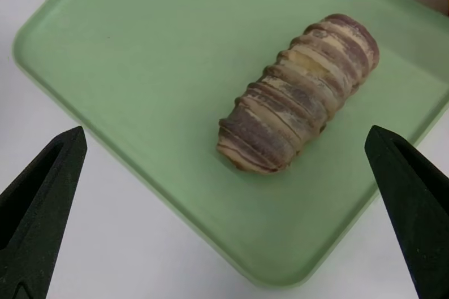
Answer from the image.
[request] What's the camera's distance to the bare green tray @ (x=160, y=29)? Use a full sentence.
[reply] The distance between the lens and the bare green tray @ (x=160, y=29) is 37.0 cm.
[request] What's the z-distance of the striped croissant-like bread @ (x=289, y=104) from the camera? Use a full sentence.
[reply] The distance from the camera to the striped croissant-like bread @ (x=289, y=104) is 27.4 cm.
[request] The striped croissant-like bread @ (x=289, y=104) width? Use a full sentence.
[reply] The striped croissant-like bread @ (x=289, y=104) is approximately 6.3 cm in width.
